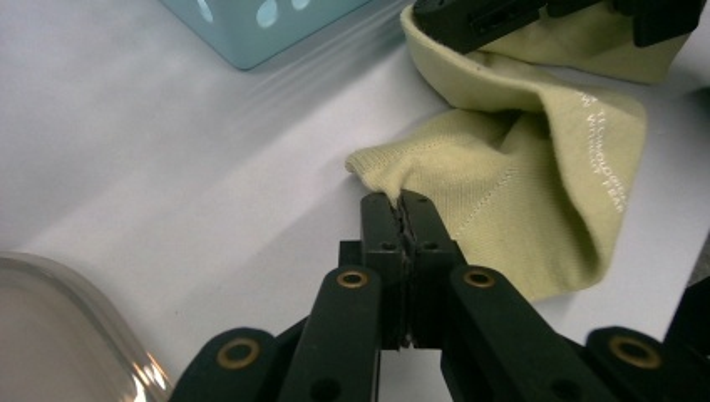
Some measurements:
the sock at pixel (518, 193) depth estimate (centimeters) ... 9.8
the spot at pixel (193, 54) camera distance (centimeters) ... 13.7
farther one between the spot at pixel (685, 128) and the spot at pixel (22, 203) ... spot at pixel (685, 128)
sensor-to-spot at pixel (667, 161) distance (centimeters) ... 14.4
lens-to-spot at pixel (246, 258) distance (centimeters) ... 10.7
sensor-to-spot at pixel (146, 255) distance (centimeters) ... 10.3
